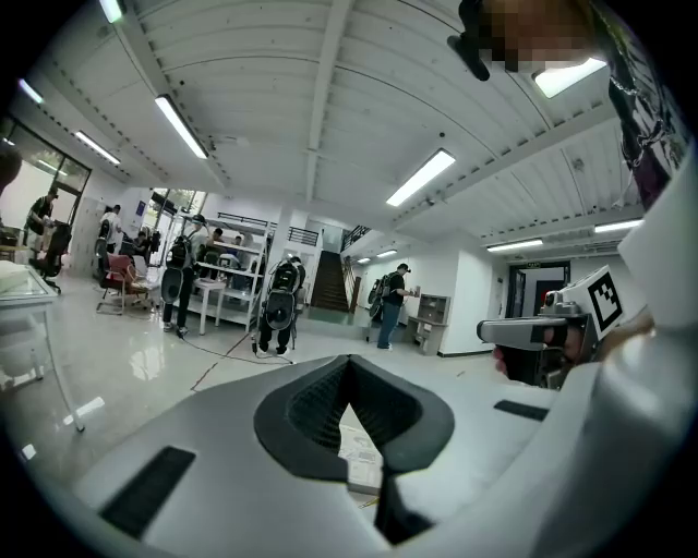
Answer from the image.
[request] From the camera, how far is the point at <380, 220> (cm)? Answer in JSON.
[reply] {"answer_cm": 373.0}
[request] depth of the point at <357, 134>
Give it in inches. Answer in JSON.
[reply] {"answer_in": 63.7}
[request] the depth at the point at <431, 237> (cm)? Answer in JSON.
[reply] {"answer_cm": 408.1}
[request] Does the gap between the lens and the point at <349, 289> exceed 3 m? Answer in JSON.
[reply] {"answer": true}
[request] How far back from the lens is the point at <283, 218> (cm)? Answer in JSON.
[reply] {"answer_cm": 325.9}
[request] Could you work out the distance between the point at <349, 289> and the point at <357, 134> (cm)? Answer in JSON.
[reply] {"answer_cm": 442.0}
